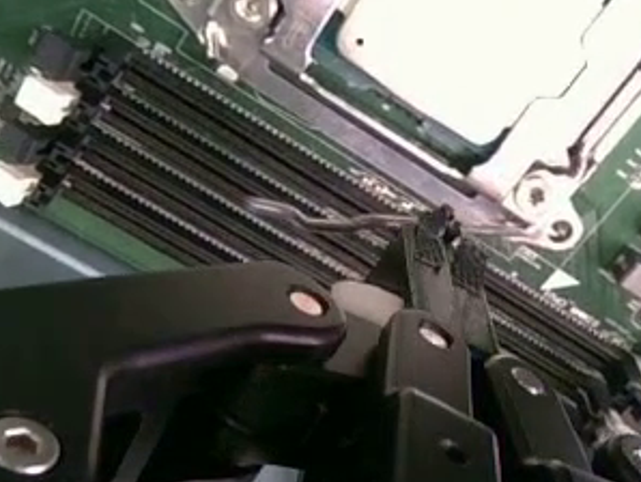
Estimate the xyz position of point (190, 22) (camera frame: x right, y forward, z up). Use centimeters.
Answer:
(-2.6, 17.4, 4.3)

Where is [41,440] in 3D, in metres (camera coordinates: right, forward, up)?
(-0.024, 0.074, -0.017)

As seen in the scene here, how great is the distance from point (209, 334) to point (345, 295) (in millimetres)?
37

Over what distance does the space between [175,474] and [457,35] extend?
0.334 ft

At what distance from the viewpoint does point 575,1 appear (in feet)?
0.53

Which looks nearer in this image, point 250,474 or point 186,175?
point 250,474

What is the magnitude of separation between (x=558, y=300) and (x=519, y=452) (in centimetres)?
9.7

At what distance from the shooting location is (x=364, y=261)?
195mm

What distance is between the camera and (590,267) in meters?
0.19

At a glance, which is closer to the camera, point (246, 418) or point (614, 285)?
point (246, 418)

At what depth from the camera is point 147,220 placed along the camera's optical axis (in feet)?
0.63

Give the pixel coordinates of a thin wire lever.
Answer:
(323, 216)

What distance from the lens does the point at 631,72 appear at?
16.9cm

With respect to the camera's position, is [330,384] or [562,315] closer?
[330,384]

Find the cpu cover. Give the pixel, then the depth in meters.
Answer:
[633,18], 0.163 meters

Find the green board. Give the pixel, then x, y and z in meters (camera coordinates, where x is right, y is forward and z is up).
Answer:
(1, 5), at (-0.063, 0.177, 0.046)

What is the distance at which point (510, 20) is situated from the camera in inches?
6.45

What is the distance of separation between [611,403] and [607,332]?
0.02m

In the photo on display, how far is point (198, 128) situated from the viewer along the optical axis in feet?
0.60

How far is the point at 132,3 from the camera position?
0.17 meters
